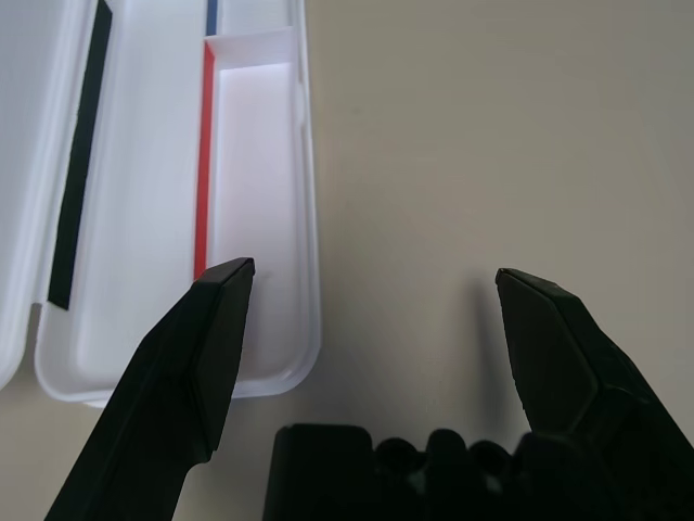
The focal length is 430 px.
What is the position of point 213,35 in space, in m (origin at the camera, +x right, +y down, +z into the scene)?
(-0.056, -0.096, 0.181)

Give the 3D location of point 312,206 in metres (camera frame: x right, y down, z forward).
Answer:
(-0.012, -0.019, 0.151)

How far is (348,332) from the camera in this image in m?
0.136

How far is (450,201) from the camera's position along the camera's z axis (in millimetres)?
147

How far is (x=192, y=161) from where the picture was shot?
160mm

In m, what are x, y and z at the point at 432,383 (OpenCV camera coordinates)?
(0.026, 0.037, 0.129)

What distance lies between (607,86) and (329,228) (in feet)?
0.395

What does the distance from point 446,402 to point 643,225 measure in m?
0.090

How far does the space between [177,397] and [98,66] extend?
16.5cm

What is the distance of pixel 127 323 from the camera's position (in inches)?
5.55

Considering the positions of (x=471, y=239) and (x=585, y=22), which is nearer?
(x=471, y=239)

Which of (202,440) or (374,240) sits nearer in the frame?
(202,440)

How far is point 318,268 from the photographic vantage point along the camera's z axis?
144 mm

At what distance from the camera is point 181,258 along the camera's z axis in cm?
14.7

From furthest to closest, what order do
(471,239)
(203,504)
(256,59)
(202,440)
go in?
(256,59)
(471,239)
(203,504)
(202,440)

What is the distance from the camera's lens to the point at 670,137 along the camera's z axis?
152 mm

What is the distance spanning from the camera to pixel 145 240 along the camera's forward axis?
15.0 cm

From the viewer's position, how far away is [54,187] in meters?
0.157

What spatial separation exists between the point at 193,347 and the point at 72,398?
8.1 centimetres

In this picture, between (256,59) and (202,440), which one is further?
(256,59)

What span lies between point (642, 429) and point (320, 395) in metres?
0.084

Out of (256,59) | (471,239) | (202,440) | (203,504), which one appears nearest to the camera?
(202,440)

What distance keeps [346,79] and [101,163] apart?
0.330 feet
